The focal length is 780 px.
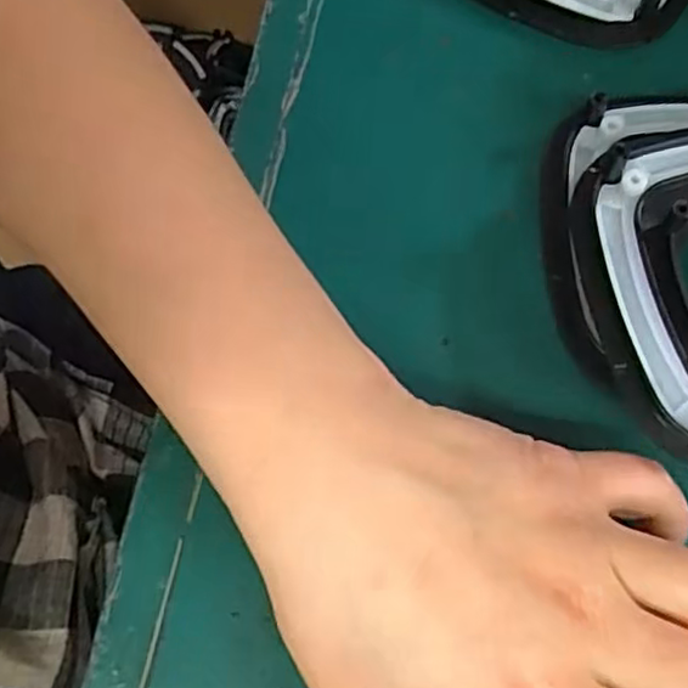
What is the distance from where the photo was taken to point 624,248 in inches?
9.33

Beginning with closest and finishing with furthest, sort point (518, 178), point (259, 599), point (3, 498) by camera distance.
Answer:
point (259, 599) → point (518, 178) → point (3, 498)

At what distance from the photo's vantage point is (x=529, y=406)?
249mm

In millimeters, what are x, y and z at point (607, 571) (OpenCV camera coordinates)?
(65, 55, 188)

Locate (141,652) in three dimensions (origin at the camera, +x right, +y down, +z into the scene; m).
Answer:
(-0.058, 0.089, 0.239)

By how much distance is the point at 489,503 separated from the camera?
19.0 cm

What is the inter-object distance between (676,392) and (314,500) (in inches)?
4.44

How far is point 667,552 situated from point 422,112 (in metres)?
0.176

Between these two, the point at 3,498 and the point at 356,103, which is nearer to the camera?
the point at 356,103

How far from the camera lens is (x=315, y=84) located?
0.293 meters

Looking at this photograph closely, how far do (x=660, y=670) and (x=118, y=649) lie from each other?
15.1cm

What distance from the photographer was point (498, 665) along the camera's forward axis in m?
0.173

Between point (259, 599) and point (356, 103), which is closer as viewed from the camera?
point (259, 599)

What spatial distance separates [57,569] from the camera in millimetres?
353

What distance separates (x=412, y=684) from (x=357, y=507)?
1.61 inches

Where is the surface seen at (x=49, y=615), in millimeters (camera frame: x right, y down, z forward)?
(-121, 112, 345)

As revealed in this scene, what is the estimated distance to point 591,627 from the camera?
0.594 feet

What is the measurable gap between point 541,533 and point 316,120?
17.3 cm

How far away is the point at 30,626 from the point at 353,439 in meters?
0.222

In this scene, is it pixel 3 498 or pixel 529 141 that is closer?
pixel 529 141

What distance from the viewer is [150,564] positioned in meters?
0.246

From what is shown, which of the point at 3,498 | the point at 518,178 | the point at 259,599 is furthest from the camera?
the point at 3,498

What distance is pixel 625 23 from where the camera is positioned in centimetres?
28.0
